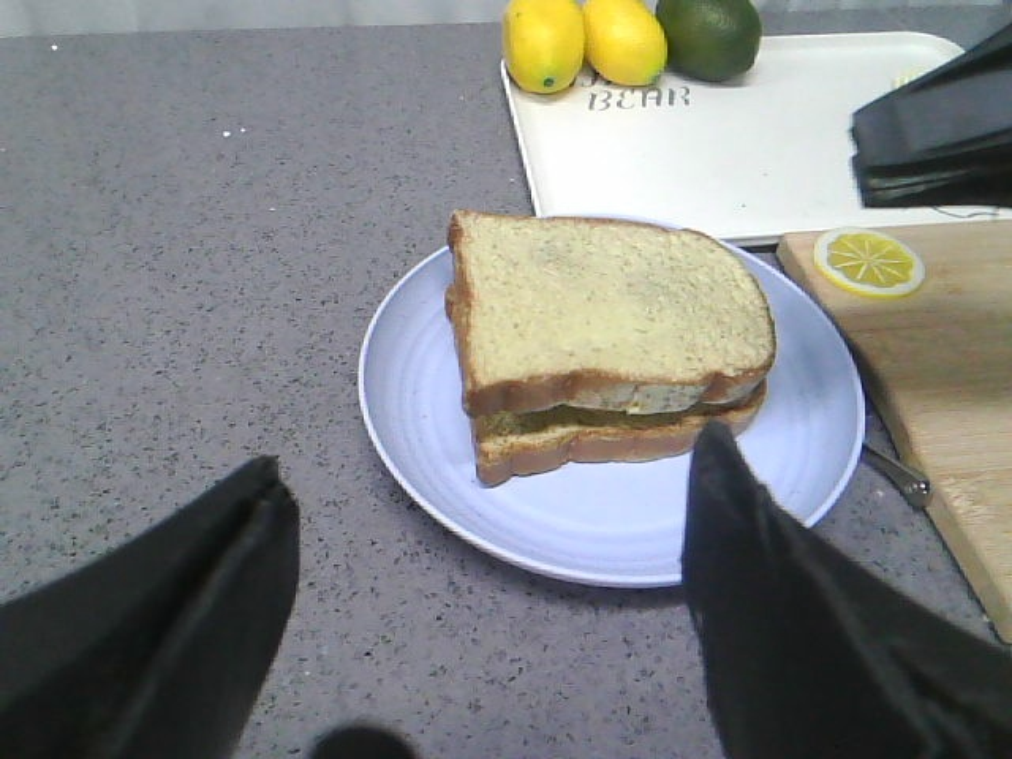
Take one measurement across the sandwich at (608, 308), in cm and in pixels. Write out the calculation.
Real size ~ 12.3 cm
Edges: (594, 219), (632, 460)
Apparent size = sqrt((632 - 594)**2 + (460 - 219)**2) = 244 px
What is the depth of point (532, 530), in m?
0.323
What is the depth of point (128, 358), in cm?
39.5
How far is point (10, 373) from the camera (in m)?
0.386
